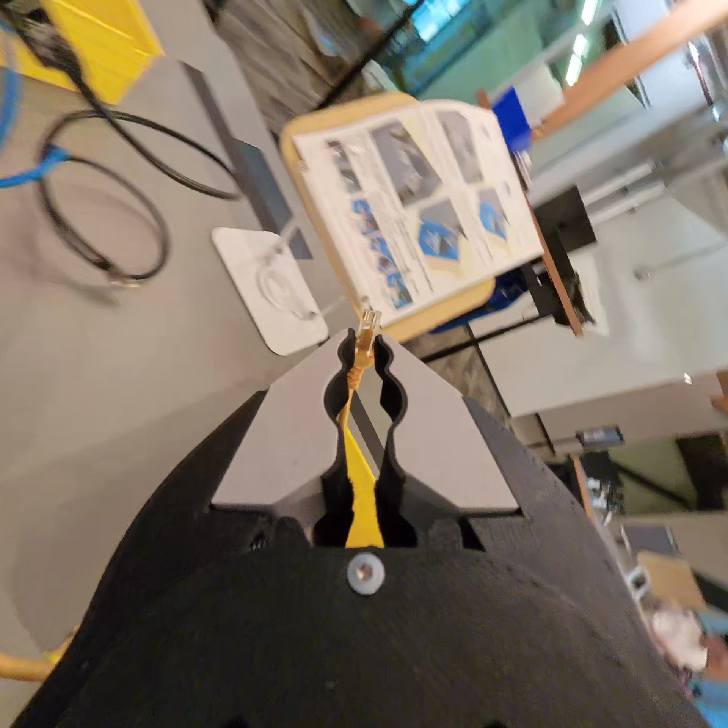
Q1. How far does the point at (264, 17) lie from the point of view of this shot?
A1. ~2.569 m

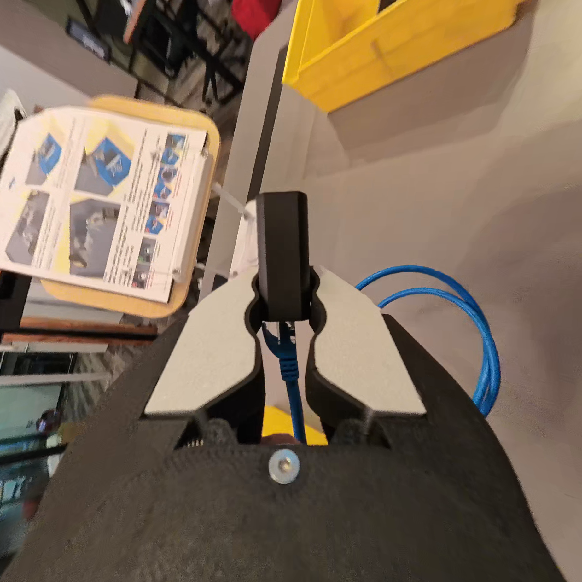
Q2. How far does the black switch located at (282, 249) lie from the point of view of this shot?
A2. ~0.101 m

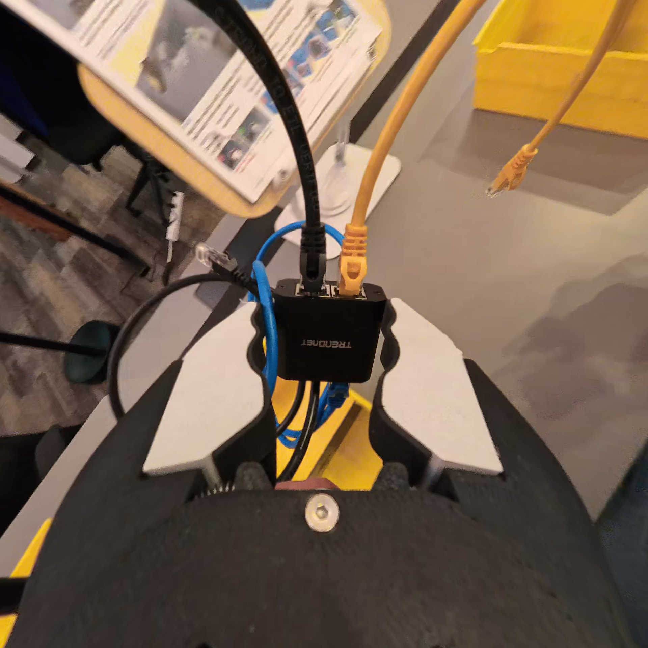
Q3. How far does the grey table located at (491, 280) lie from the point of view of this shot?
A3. ~0.394 m

